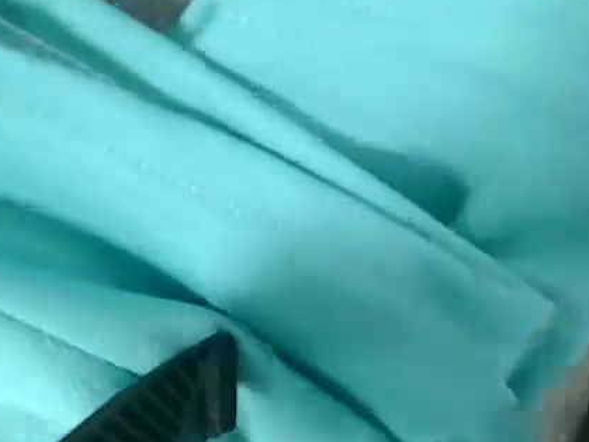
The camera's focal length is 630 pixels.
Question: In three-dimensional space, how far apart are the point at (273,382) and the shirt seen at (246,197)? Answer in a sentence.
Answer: distance from the point at (273,382) to the shirt seen at (246,197) is roughly 4 cm

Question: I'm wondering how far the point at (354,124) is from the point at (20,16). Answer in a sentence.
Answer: The Euclidean distance from the point at (20,16) to the point at (354,124) measures 6 cm.

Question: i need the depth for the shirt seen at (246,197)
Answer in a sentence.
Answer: In this image, the depth of the shirt seen at (246,197) is roughly 11 cm.

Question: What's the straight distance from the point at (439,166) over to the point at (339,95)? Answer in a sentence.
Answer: Between the point at (439,166) and the point at (339,95), the distance is 2 cm.

